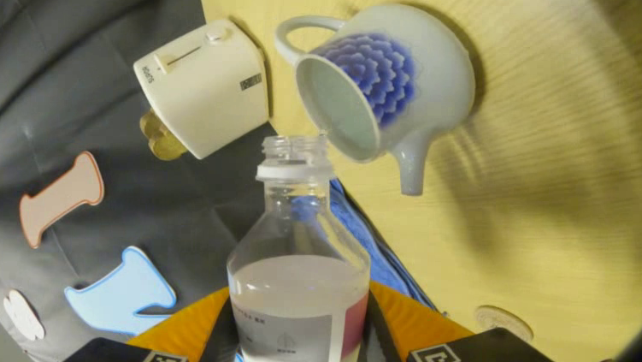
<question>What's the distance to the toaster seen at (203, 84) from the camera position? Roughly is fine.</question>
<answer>Depth: 283 millimetres.</answer>
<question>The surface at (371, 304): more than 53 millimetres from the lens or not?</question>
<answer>yes</answer>
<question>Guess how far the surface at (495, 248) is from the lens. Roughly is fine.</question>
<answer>188 millimetres, roughly.</answer>
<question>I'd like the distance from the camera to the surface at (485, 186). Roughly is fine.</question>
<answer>Approximately 163 millimetres.</answer>
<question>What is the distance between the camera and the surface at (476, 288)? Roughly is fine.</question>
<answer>242 millimetres or so.</answer>
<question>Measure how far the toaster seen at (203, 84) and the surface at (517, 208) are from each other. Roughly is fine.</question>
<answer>That's roughly 337 millimetres.</answer>
